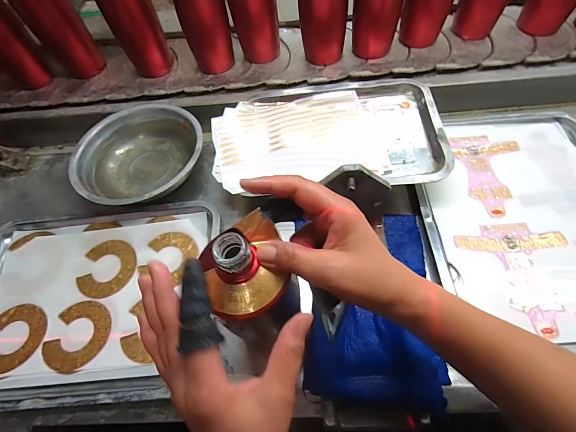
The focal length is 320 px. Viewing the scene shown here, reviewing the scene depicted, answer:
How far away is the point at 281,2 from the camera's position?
730mm

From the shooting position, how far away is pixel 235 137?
48.0 cm

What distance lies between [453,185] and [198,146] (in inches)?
15.46

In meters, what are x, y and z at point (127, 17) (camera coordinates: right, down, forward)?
(-0.274, -0.340, 0.548)

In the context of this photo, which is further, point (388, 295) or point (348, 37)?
point (348, 37)

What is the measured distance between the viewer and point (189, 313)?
206mm

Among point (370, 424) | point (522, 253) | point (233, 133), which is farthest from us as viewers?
point (233, 133)

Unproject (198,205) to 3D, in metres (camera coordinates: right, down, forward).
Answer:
(-0.133, -0.016, 0.475)

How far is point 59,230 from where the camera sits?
495 mm

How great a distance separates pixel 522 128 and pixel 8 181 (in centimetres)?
87.3

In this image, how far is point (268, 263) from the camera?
0.240 metres

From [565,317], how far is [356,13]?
550 millimetres

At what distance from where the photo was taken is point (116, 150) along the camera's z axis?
0.544m

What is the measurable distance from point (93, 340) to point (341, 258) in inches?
14.22

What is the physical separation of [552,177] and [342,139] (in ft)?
1.017

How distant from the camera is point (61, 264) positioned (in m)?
0.464

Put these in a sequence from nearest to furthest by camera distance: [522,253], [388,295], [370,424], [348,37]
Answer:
[388,295] → [370,424] → [522,253] → [348,37]

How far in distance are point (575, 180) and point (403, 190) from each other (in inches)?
9.65

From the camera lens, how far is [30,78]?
0.646 m

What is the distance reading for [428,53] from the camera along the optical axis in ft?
1.951

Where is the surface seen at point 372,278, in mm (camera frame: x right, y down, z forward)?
(60, 45, 224)

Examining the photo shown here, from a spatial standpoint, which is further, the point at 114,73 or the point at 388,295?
the point at 114,73

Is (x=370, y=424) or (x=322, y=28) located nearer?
(x=370, y=424)
